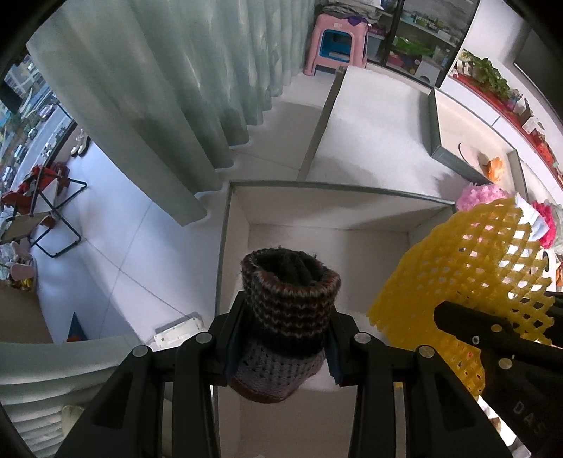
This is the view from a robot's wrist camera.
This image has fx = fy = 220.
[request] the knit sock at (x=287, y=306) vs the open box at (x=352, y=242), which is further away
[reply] open box
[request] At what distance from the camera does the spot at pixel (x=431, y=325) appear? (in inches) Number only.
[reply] 3.7
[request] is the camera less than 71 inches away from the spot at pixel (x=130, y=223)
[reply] Yes.
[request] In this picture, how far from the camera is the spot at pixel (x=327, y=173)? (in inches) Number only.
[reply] 10.6
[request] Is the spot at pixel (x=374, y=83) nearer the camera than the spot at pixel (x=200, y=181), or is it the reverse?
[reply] spot at pixel (x=374, y=83)
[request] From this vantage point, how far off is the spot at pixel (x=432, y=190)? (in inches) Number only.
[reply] 10.5
